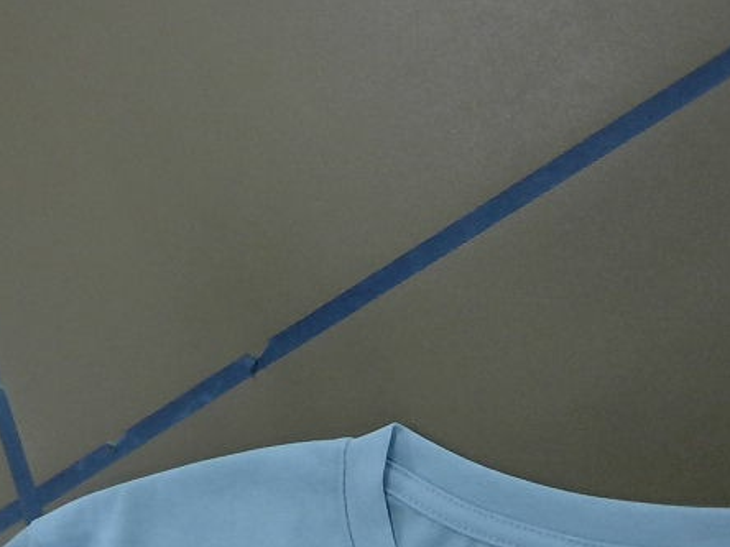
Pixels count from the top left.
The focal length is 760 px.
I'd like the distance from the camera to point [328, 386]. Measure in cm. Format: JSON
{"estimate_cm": 31.0}
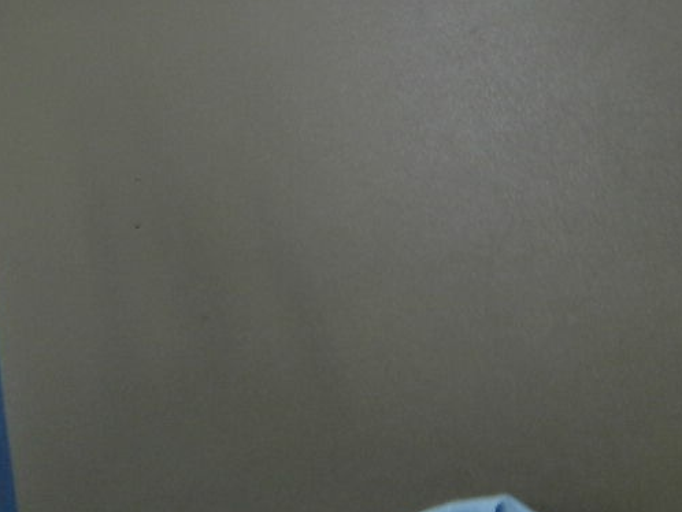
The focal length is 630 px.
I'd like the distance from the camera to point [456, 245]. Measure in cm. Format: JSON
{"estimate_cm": 21.6}
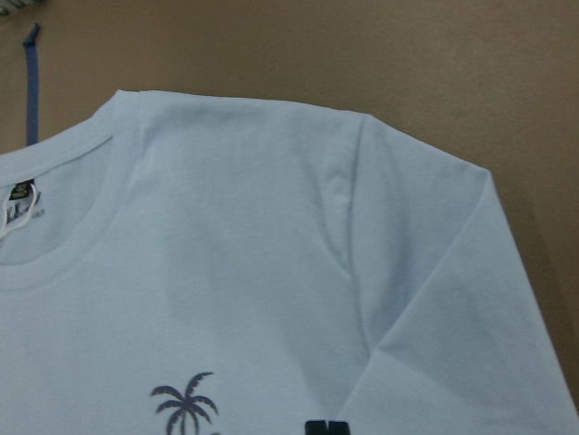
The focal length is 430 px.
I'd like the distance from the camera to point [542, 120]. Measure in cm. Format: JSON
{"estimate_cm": 20.6}
